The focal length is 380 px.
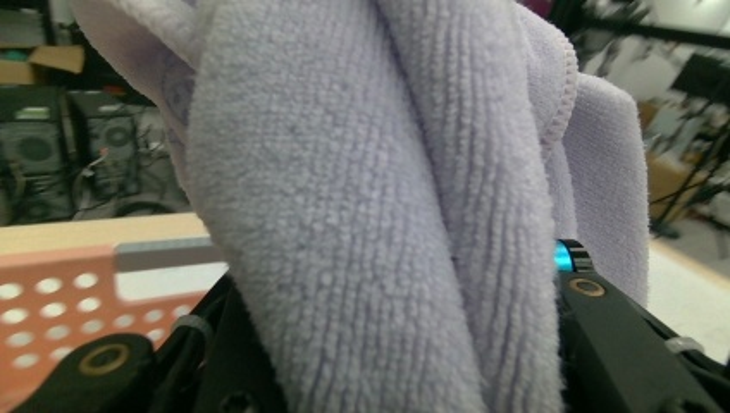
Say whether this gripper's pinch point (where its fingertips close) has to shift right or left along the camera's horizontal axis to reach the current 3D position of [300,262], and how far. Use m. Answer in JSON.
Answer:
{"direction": "left", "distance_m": 0.019}

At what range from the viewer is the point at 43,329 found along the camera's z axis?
0.20m

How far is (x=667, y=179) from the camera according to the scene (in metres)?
2.52

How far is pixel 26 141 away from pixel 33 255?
1.31 m

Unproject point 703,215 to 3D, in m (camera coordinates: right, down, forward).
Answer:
(2.491, 0.069, 2.733)

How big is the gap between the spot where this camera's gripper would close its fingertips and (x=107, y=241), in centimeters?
33.7

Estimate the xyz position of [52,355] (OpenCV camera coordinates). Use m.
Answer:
(-0.172, 0.082, 0.204)

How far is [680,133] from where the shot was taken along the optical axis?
10.586ft

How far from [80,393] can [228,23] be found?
6.0cm

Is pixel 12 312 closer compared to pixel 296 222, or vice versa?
pixel 296 222

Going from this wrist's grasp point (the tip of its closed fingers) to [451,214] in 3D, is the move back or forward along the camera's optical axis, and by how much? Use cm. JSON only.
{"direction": "back", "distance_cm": 5.7}

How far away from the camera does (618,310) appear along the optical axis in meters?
0.07

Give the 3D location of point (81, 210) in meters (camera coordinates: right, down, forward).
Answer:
(-1.011, 0.015, 1.321)

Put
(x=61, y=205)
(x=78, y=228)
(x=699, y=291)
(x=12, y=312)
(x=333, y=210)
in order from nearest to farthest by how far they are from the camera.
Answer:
(x=333, y=210) → (x=12, y=312) → (x=78, y=228) → (x=699, y=291) → (x=61, y=205)

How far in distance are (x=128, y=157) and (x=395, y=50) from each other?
5.349 feet

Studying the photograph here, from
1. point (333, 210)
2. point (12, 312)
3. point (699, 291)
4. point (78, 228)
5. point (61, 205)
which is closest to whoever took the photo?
point (333, 210)

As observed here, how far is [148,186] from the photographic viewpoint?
61.51 inches

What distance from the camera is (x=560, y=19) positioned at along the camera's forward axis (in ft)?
4.33

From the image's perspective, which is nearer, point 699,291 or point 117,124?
point 699,291

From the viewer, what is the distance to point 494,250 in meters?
0.06

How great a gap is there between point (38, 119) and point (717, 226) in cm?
388.3

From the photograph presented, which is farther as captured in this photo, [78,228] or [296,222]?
[78,228]

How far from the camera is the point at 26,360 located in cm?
19.9

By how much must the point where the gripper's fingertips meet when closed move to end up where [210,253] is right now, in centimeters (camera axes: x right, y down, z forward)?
(-10.4, 2.2, 11.5)

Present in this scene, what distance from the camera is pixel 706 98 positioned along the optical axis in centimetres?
288.9

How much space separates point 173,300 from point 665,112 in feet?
14.19

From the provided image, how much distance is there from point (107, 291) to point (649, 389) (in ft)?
0.79
